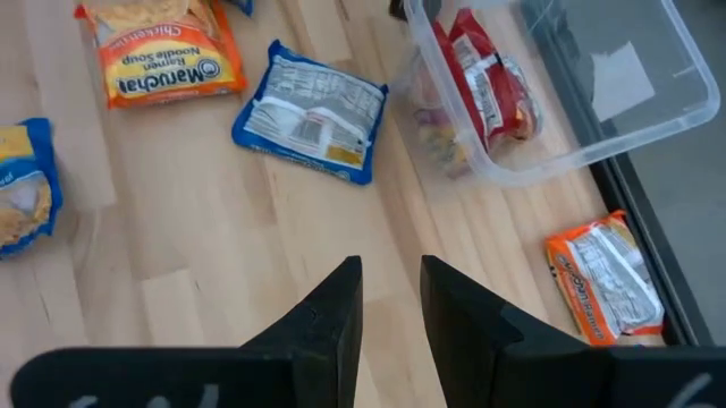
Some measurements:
To decrease the gap between the blue packet @ <309, 120> and the small orange packet @ <598, 270> by moving only the blue packet @ <309, 120>, do I sweep it right or left in the image? -> right
If the gripper sweeps from the far right of the camera view to the far left, does it pass the blue packet @ <309, 120> before or after passing its current position? -> after
Sliding the small orange packet @ <598, 270> straight sideways out of the frame, which way is the longer trip, right or left? -> left
